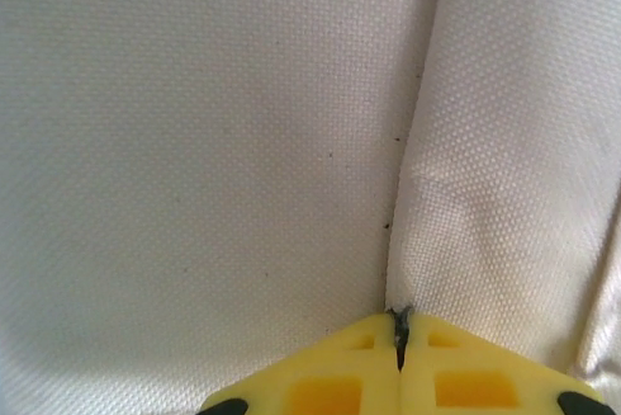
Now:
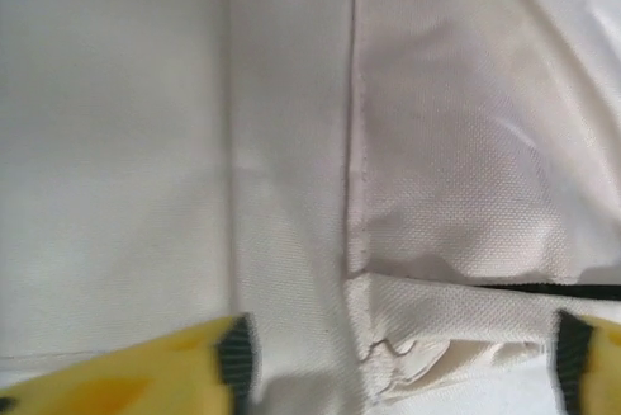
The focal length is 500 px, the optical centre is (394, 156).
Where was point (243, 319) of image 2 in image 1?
on the gripper
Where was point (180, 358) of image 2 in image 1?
on the gripper
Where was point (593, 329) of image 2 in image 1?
on the gripper
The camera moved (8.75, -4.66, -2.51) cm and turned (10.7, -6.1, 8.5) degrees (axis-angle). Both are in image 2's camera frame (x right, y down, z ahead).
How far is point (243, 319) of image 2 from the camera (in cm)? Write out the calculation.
Match in image 1: it moves with the camera, so can't triangulate
Estimated depth ≈ 9.1 cm
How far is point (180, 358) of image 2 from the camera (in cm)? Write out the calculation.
Match in image 1: it moves with the camera, so can't triangulate
Estimated depth ≈ 7.4 cm
